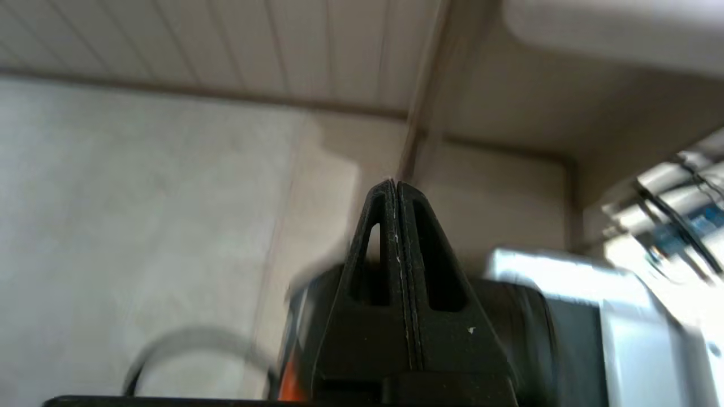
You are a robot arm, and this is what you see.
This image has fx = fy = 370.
the surface at (687, 381) depth (from camera) (centimeters) = 26.2
the surface at (556, 195) depth (from camera) (centimeters) = 109.2
the surface at (90, 203) depth (from camera) (centimeters) = 104.7
the surface at (359, 108) depth (from camera) (centimeters) = 112.4
the surface at (40, 62) depth (from camera) (centimeters) = 111.3
the surface at (672, 275) depth (from camera) (centimeters) = 100.1
the surface at (374, 131) camera depth (centimeters) = 110.5
est. distance the surface at (687, 381) to the surface at (374, 131) (centimeters) = 93.5
